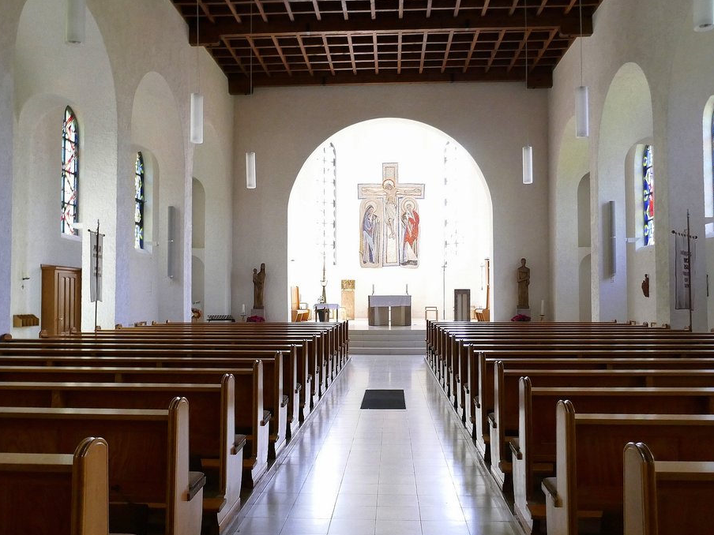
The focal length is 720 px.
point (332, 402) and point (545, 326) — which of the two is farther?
point (545, 326)

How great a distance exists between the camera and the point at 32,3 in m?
7.75

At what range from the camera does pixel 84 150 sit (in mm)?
9089

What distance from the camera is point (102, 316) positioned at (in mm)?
8976

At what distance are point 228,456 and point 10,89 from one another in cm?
466

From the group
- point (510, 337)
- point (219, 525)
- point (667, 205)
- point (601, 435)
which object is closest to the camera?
point (601, 435)

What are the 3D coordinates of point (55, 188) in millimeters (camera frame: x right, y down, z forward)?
(-4646, -1223, 11060)

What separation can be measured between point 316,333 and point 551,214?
335 inches

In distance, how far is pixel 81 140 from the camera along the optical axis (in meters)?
12.1

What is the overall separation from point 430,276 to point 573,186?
8.06 metres

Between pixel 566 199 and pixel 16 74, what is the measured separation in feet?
33.5

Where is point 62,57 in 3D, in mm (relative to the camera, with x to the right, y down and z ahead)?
(-3752, -2673, 9127)

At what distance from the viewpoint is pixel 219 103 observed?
1428 centimetres

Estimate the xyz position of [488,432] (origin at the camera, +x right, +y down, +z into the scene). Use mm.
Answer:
(866, 1090, 4766)

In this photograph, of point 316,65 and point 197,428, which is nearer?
point 197,428

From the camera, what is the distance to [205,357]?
484 cm

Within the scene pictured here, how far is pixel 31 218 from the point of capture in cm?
1048

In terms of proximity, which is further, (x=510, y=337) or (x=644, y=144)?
(x=644, y=144)

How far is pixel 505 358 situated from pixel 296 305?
1458cm

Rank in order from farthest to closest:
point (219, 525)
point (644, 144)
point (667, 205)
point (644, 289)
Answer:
point (644, 144)
point (644, 289)
point (667, 205)
point (219, 525)

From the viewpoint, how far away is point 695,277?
8.41 m

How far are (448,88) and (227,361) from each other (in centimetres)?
1190

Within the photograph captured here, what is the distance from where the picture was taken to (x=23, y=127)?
1011 centimetres
